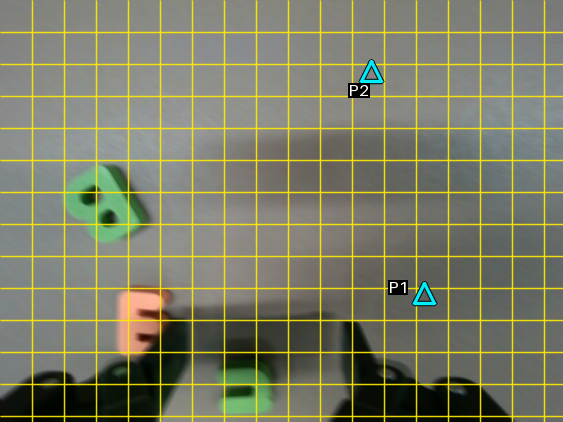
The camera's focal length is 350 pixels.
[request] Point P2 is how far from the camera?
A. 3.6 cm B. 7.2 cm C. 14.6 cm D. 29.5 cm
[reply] C
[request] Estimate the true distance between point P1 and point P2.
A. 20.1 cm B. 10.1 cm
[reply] B
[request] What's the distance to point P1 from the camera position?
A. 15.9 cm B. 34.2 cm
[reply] A
